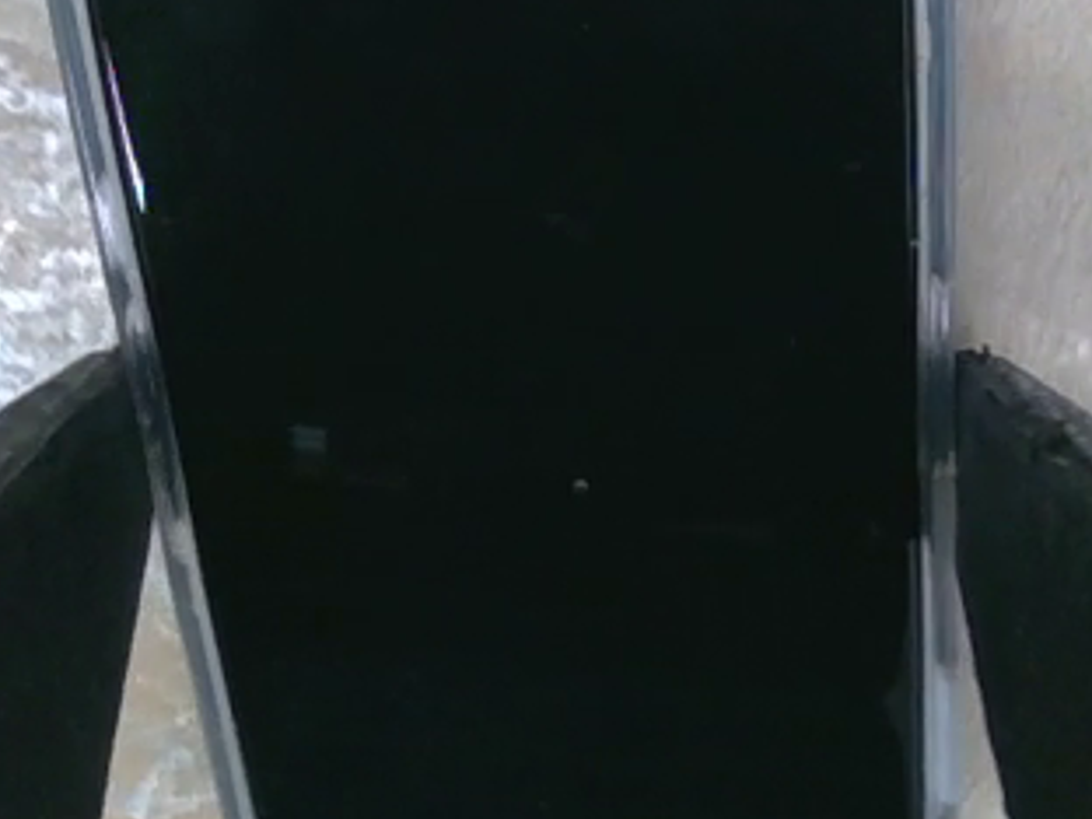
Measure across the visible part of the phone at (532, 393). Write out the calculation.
Real span ≈ 7.7 cm
Endpoints: (141, 403), (945, 383)
Span in the image = √((945 − 141)² + (403 − 383)²) = 804 px
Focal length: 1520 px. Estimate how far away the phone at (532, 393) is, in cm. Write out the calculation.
Depth = focal length × real span / span in the image = 1520 × 7.7 / 804 = 14.6 cm
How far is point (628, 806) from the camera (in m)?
0.162
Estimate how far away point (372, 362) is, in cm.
14.4
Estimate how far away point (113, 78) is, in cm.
13.6
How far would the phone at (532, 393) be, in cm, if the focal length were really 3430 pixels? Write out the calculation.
Depth = focal length × real span / span in the image = 3430 × 7.7 / 804 = 32.8 cm
